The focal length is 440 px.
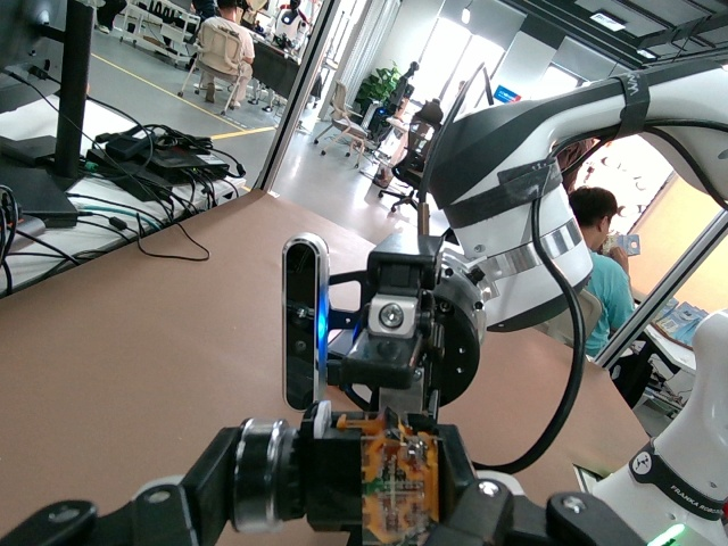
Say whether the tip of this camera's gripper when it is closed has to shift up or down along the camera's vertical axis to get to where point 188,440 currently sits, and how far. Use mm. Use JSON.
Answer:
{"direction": "down", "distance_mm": 133}

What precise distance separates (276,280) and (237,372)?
1.059ft

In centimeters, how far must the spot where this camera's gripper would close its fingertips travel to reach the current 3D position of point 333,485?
3.1

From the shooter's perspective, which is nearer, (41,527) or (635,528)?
(41,527)

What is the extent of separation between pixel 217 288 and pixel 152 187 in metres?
0.38

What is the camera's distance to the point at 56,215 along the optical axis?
0.77 m

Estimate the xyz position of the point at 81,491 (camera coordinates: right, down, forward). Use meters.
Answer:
(-0.279, 0.209, 0.426)

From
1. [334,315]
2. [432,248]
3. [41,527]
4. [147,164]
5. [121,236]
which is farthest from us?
[147,164]

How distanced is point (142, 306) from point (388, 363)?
2.079 feet

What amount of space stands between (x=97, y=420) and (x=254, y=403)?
0.639 feet

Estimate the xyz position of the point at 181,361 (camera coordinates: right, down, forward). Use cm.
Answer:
(-26.7, 12.0, 63.0)

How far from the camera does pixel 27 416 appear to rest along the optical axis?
465 mm

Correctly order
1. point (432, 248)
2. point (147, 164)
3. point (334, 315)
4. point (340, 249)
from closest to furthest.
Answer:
1. point (432, 248)
2. point (334, 315)
3. point (147, 164)
4. point (340, 249)

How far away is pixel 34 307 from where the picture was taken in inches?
23.39

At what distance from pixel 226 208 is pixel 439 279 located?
0.98 m

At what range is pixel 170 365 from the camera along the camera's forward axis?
24.16 inches

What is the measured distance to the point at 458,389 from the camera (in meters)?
0.32

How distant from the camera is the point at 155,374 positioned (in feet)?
1.93

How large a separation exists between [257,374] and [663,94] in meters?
0.60

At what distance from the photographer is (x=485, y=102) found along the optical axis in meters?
0.40

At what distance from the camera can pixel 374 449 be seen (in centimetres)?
13.4

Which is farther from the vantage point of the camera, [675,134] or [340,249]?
[340,249]

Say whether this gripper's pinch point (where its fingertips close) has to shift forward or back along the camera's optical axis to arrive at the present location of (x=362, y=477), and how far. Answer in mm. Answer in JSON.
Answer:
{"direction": "back", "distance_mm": 31}

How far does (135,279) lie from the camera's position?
74.0cm

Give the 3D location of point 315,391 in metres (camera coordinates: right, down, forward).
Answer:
(-0.029, 0.064, 0.247)

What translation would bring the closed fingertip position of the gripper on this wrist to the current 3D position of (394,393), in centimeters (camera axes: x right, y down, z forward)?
(2.2, -1.0, 3.6)

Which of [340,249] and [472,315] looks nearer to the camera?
[472,315]
